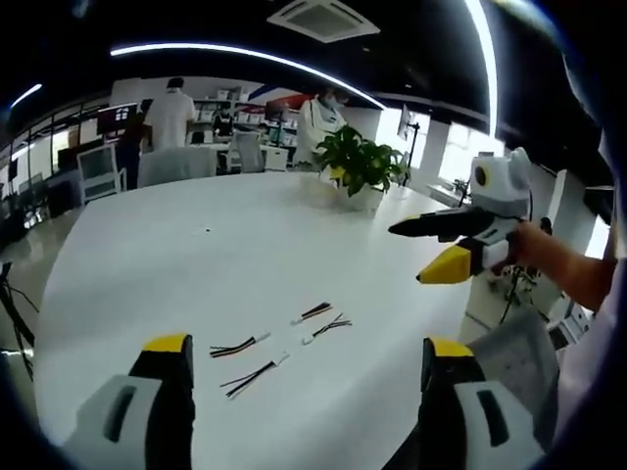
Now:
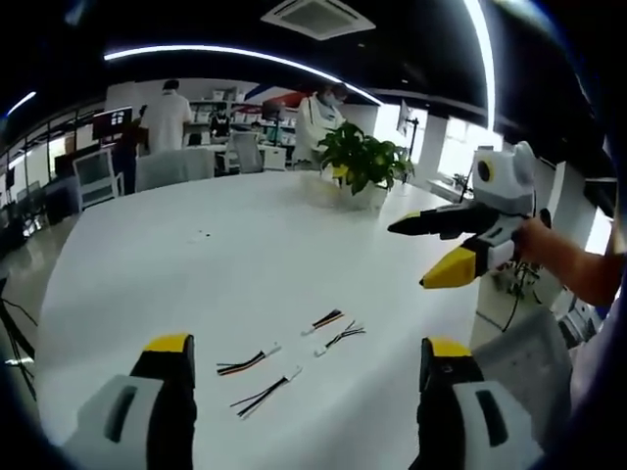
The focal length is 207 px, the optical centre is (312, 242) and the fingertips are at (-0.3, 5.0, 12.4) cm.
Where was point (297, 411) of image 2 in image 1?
[282, 394]
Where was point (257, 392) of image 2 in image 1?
[245, 374]
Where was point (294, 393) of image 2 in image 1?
[281, 377]
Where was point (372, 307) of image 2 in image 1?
[363, 303]
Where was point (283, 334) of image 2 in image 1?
[273, 322]
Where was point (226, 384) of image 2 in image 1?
[218, 365]
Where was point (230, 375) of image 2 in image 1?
[222, 357]
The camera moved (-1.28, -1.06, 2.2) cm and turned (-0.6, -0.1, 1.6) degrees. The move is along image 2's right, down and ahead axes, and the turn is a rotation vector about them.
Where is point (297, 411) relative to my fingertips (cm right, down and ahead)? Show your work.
Same point in image 1: (282, 394)
Lens distortion: too large to triangulate
Depth ~ 17.4 cm
Right of the camera ~ -1.7 cm
Down from the camera ~ 18.9 cm
From the fingertips = (right, down, depth) - fingertips = (-1.7, 18.9, 17.4) - (-0.3, 5.0, 12.4) = (-1.4, 13.9, 5.0) cm
Between the fingers? no
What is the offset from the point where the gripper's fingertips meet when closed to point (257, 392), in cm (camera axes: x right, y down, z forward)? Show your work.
Same point in image 1: (245, 374)
Lens distortion: too large to triangulate
Depth ~ 18.8 cm
Right of the camera ~ -6.4 cm
Down from the camera ~ 17.3 cm
From the fingertips = (right, down, depth) - fingertips = (-6.4, 17.3, 18.8) - (-0.3, 5.0, 12.4) = (-6.1, 12.3, 6.4) cm
Between the fingers? no
